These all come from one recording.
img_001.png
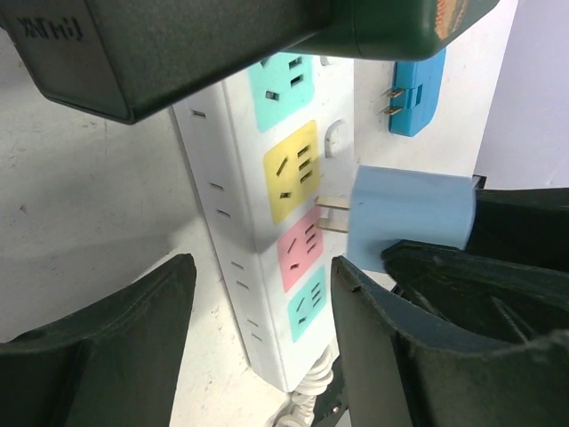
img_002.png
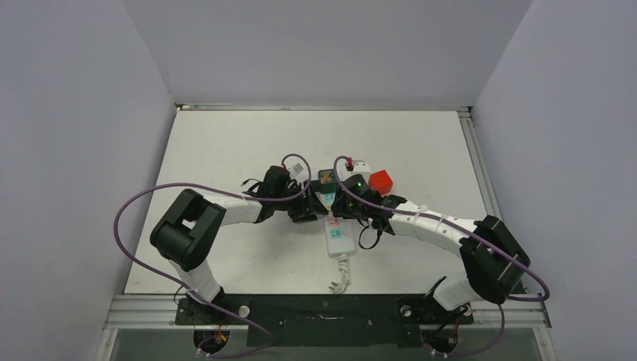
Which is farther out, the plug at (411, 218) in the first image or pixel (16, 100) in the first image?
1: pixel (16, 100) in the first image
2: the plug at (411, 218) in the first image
2
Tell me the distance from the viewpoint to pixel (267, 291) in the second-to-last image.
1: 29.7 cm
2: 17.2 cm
2
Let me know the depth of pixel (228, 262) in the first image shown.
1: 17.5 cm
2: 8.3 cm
1
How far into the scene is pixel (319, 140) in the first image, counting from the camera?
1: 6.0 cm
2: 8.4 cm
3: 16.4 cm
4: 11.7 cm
3
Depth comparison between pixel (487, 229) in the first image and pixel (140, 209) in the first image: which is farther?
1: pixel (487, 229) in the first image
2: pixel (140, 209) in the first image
1
